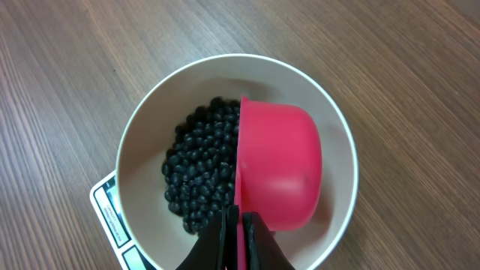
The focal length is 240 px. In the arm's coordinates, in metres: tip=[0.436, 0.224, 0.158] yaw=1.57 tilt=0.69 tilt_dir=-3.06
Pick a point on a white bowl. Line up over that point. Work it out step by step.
White bowl: pixel (234, 76)
Spot straight below the gripper: (236, 223)
Error right in the image ≈ -0.009 m
Error up in the image ≈ 0.110 m
Image right, in the arm's axes = (cos(yaw), sin(yaw)) = (cos(1.57), sin(1.57)) = (0.001, 1.000)
Image up, in the arm's axes = (-sin(yaw), cos(yaw)) = (-1.000, 0.001)
Move = error right × image right + error up × image up = -0.009 × (0.001, 1.000) + 0.110 × (-1.000, 0.001) = (-0.110, -0.009) m
New position = tip + move = (0.436, 0.224) + (-0.110, -0.009) = (0.326, 0.215) m
Distance to move = √((-0.110)² + (-0.009)²) = 0.110 m
Lined up to begin with (within 0.02 m)? 0.110 ≥ 0.02, so no
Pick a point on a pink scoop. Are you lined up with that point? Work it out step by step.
Pink scoop: pixel (279, 151)
Spot straight below the gripper: (236, 223)
Error right in the image ≈ 0.021 m
Error up in the image ≈ 0.036 m
Image right, in the arm's axes = (cos(yaw), sin(yaw)) = (cos(1.57), sin(1.57)) = (0.001, 1.000)
Image up, in the arm's axes = (-sin(yaw), cos(yaw)) = (-1.000, 0.001)
Move = error right × image right + error up × image up = 0.021 × (0.001, 1.000) + 0.036 × (-1.000, 0.001) = (-0.036, 0.021) m
New position = tip + move = (0.436, 0.224) + (-0.036, 0.021) = (0.400, 0.245) m
Distance to move = √((-0.036)² + 0.021²) = 0.042 m
Lined up (within 0.02 m)? 0.042 ≥ 0.02, so no
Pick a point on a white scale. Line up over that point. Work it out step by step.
White scale: pixel (103, 195)
Spot straight below the gripper: (236, 223)
Error right in the image ≈ -0.155 m
Error up in the image ≈ 0.012 m
Image right, in the arm's axes = (cos(yaw), sin(yaw)) = (cos(1.57), sin(1.57)) = (0.001, 1.000)
Image up, in the arm's axes = (-sin(yaw), cos(yaw)) = (-1.000, 0.001)
Move = error right × image right + error up × image up = -0.155 × (0.001, 1.000) + 0.012 × (-1.000, 0.001) = (-0.012, -0.155) m
New position = tip + move = (0.436, 0.224) + (-0.012, -0.155) = (0.424, 0.069) m
Distance to move = √((-0.012)² + (-0.155)²) = 0.155 m
Lined up to begin with (within 0.02 m)? 0.155 ≥ 0.02, so no
